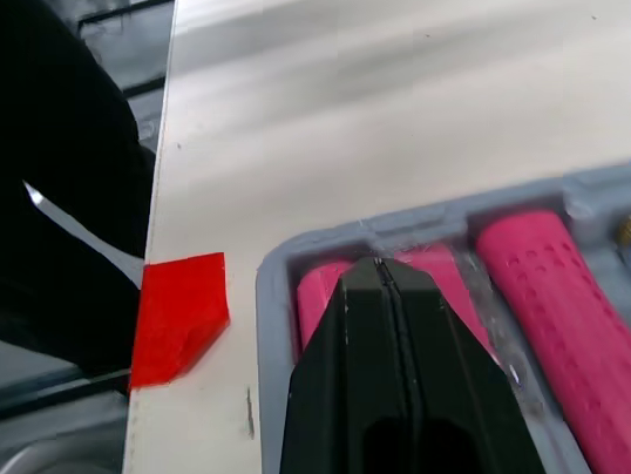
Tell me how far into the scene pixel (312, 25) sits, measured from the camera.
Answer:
approx. 24.9 cm
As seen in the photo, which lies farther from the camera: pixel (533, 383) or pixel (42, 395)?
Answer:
pixel (42, 395)
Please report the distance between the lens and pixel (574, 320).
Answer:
approx. 10.1 cm
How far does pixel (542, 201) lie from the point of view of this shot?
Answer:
approx. 12.0 cm
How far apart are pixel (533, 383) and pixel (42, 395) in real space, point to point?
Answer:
approx. 89.3 cm
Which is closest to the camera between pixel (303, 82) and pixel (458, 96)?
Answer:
pixel (458, 96)
